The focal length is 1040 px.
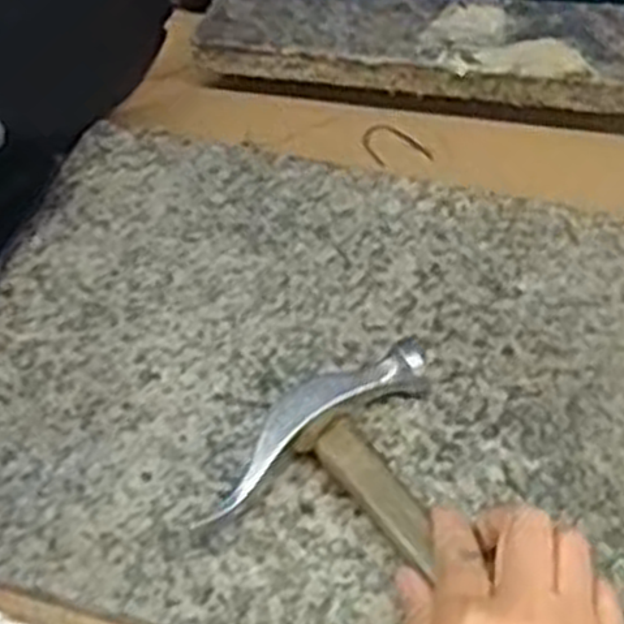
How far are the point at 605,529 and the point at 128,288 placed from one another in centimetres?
29.5

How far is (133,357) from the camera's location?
57.5 centimetres

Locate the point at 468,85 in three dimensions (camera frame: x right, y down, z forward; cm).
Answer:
(9.9, -14.3, 65.9)

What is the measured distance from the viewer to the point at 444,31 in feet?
2.23

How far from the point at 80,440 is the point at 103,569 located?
0.248ft

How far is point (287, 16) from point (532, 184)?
200 mm

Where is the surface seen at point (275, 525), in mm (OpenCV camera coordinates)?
(-18, 104, 505)

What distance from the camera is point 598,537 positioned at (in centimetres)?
48.2

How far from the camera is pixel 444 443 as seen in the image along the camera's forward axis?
0.52m

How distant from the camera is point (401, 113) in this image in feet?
2.27

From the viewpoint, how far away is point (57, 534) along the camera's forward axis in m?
0.51

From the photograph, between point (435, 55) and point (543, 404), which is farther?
point (435, 55)

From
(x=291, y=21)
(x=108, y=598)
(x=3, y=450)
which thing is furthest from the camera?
(x=291, y=21)

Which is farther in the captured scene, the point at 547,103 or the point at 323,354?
the point at 547,103

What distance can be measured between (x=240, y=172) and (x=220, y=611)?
0.28m

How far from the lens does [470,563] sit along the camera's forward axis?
1.446 ft

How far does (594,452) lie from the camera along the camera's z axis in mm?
509

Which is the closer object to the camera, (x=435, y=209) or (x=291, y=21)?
(x=435, y=209)

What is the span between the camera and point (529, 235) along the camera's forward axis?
0.60 metres

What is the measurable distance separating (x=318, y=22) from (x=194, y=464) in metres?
0.33

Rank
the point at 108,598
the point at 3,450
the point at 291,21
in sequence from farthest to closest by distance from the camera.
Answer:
the point at 291,21
the point at 3,450
the point at 108,598

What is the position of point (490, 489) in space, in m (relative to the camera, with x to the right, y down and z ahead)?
(0.087, 0.086, 0.502)

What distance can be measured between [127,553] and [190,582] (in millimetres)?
36
